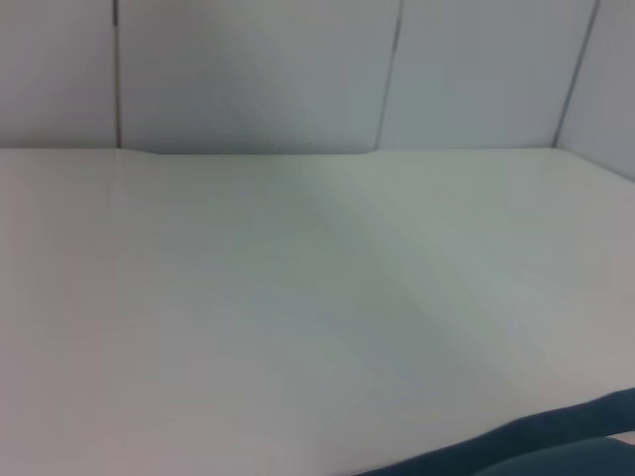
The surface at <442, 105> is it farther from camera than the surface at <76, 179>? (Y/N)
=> Y
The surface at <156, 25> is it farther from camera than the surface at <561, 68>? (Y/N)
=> N
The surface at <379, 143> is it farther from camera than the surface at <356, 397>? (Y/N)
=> Y
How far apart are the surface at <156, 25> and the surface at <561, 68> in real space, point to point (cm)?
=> approximately 67.1 cm
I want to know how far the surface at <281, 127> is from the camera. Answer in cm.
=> approximately 88.0 cm
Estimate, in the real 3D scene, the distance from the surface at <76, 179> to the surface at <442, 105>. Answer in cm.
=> approximately 56.8 cm
